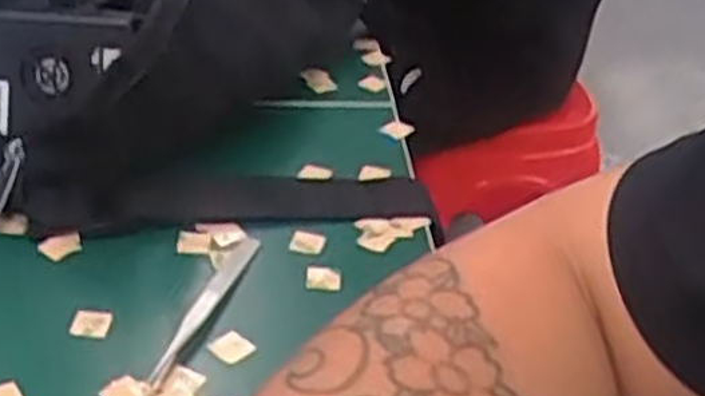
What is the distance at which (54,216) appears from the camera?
1.538 ft

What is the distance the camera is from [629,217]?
0.328 metres

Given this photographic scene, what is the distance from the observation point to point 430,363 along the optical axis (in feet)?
0.968

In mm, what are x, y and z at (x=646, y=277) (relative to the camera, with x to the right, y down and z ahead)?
(92, 25, 311)

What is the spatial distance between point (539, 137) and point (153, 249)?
901 mm

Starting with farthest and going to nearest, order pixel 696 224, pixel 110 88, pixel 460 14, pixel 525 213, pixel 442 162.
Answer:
1. pixel 442 162
2. pixel 460 14
3. pixel 110 88
4. pixel 525 213
5. pixel 696 224

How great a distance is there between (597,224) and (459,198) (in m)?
0.946

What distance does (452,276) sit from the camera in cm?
32.3

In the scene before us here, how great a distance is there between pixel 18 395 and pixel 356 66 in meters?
0.347

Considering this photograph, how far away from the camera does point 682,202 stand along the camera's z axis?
0.302 m

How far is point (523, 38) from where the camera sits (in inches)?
45.59

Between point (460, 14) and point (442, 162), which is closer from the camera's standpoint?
point (460, 14)

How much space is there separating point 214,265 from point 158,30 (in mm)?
117

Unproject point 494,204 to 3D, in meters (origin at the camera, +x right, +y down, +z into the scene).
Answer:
(0.188, 0.009, 1.321)

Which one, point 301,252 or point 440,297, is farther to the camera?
point 301,252

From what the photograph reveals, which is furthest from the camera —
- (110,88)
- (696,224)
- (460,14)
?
(460,14)

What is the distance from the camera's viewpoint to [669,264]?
0.986 ft

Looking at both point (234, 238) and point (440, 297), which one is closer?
point (440, 297)

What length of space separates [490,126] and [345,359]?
0.961m

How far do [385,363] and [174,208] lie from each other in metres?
0.218

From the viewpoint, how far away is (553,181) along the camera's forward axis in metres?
1.353

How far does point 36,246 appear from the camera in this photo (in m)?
0.459

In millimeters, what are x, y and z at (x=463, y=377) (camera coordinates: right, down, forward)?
(33, 54, 294)
